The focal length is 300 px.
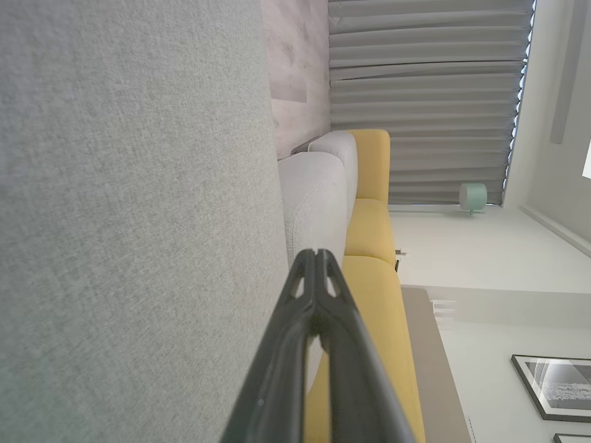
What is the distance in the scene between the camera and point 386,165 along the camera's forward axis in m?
2.794

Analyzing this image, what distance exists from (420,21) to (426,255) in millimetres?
2431

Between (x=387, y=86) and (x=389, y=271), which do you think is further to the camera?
(x=387, y=86)

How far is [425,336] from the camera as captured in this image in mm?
1508

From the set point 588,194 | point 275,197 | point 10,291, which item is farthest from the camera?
point 588,194

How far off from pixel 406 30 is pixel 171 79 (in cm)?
369.4

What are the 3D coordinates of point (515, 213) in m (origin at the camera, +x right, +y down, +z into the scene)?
(2.461, -0.097, 3.186)

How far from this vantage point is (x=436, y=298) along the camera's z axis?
1932mm

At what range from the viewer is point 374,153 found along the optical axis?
9.052 feet

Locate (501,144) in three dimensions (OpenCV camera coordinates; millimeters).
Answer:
(2309, -872, 3233)

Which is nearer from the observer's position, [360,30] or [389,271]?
[389,271]

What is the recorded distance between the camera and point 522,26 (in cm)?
283.5

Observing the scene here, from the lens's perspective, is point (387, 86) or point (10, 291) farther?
point (387, 86)

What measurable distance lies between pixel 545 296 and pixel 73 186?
241.4 centimetres

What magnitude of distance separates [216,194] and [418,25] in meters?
3.710

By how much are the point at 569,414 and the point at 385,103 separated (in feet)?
10.179

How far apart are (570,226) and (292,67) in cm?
284.8

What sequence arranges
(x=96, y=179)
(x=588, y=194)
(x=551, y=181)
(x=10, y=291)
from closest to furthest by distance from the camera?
1. (x=10, y=291)
2. (x=96, y=179)
3. (x=588, y=194)
4. (x=551, y=181)

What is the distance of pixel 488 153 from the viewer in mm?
3290

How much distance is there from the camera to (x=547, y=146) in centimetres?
296.8

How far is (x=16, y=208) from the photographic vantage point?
0.102m

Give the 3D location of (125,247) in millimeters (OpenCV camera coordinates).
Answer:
(-80, 12, 145)

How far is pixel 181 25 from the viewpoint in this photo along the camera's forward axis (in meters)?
0.191
